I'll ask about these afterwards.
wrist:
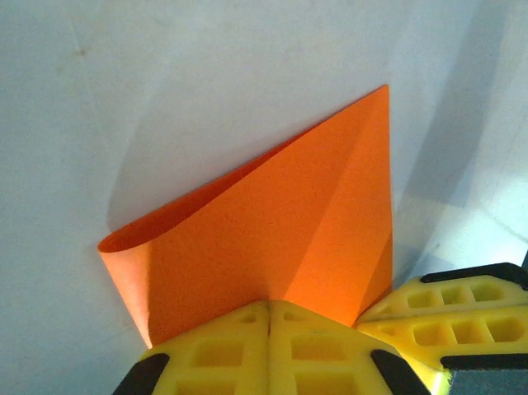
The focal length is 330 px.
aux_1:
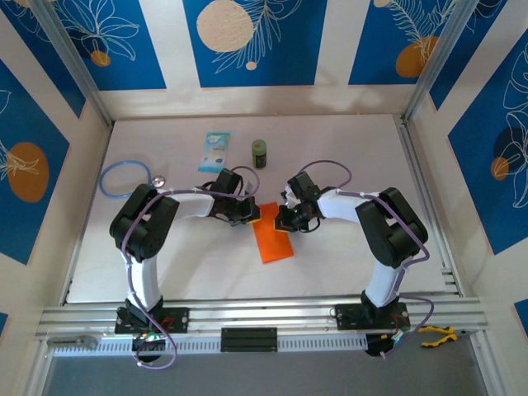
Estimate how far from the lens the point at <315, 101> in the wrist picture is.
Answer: Approx. 86mm.
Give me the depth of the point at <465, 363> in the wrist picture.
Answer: Approx. 103mm.
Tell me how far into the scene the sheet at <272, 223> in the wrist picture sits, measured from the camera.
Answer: Approx. 86mm.
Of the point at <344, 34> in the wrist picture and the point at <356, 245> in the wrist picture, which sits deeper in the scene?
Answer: The point at <356, 245> in the wrist picture.
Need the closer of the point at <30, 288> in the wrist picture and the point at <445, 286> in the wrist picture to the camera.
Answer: The point at <30, 288> in the wrist picture.
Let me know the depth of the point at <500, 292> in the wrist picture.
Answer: Approx. 125mm.
